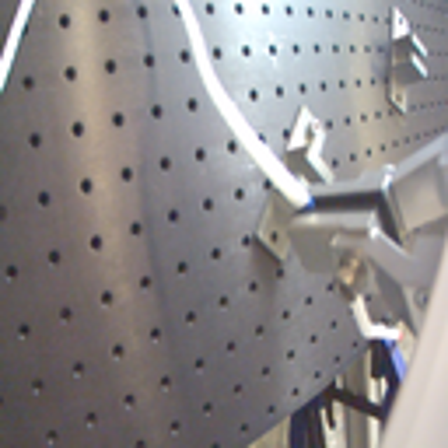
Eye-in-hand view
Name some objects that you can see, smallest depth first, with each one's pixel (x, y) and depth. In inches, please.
1. metal bracket: [306, 145]; 9.7 in
2. metal bracket: [407, 50]; 13.1 in

